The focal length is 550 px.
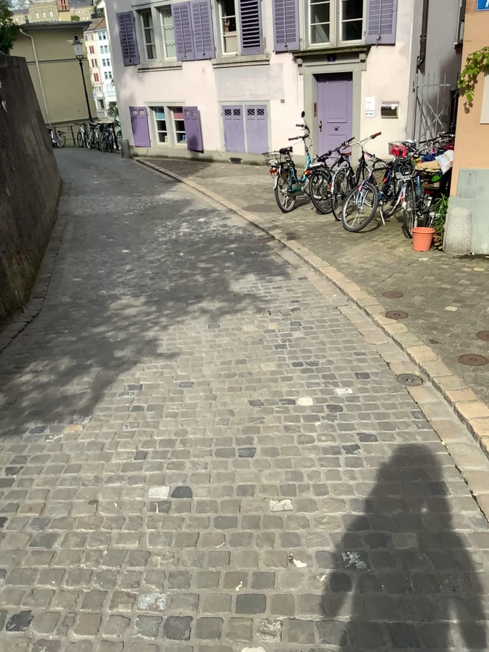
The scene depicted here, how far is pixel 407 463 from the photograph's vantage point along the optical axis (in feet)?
8.59

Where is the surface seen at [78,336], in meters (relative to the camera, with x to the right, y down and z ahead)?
(-1.31, 0.14, 4.34)

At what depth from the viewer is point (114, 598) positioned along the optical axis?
189cm

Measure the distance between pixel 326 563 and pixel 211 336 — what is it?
2.40m

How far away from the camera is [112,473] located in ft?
8.52

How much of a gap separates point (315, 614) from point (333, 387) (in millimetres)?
1702

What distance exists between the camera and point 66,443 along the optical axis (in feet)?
9.40

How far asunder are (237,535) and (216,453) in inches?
23.6

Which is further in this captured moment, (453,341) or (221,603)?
(453,341)

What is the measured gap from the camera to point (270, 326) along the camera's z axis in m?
4.38

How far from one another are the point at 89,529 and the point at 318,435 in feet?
4.07

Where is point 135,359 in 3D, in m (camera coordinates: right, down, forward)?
(-0.77, 0.29, 3.89)

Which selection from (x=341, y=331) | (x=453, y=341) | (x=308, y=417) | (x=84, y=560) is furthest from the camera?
(x=341, y=331)

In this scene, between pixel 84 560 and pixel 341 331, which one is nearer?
pixel 84 560

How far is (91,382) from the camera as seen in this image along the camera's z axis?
356 cm

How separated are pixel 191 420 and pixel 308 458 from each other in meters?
0.73

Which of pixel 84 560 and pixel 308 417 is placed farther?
pixel 308 417

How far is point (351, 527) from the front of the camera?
7.25 ft

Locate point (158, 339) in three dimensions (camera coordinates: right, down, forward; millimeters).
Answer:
(-662, 154, 4227)

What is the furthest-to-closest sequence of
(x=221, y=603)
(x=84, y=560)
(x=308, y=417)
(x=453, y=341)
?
(x=453, y=341) → (x=308, y=417) → (x=84, y=560) → (x=221, y=603)

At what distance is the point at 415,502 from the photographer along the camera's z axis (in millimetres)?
2348

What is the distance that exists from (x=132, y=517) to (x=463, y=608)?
1.30m

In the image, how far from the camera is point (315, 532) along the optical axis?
86.1 inches
